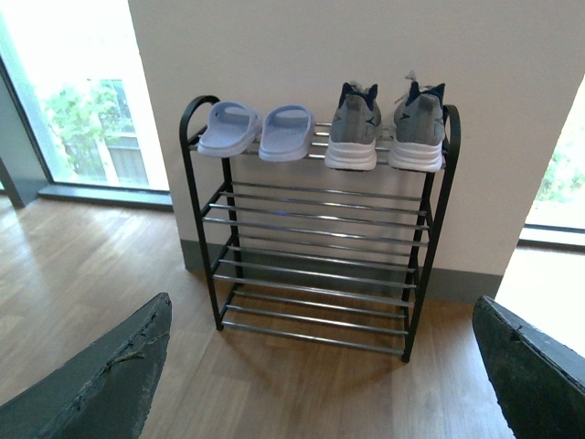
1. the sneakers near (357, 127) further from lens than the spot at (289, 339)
No
